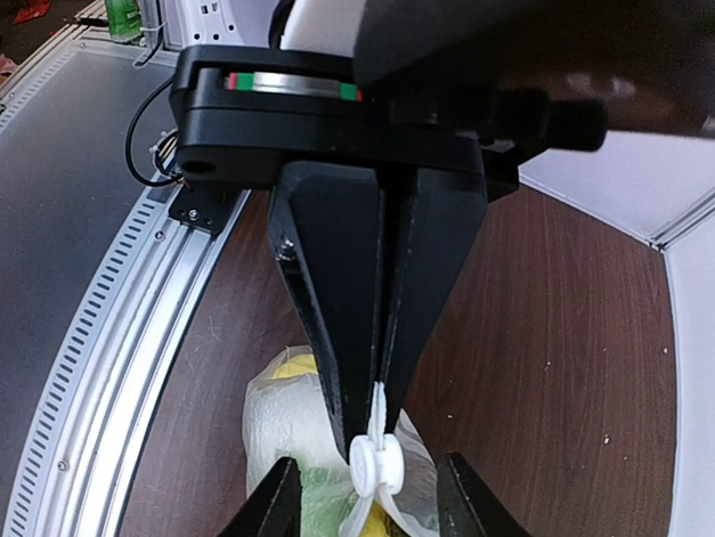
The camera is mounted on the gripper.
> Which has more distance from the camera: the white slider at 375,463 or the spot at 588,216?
The spot at 588,216 is more distant.
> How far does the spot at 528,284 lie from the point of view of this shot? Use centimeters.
It's about 47.4 centimeters away.
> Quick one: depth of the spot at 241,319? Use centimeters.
Close to 38.4 centimeters.
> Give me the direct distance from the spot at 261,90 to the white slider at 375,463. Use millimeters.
~89 millimeters
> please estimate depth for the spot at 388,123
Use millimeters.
Maybe 82 millimeters.
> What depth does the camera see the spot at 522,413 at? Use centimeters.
The camera is 39.6 centimeters from the spot at 522,413.
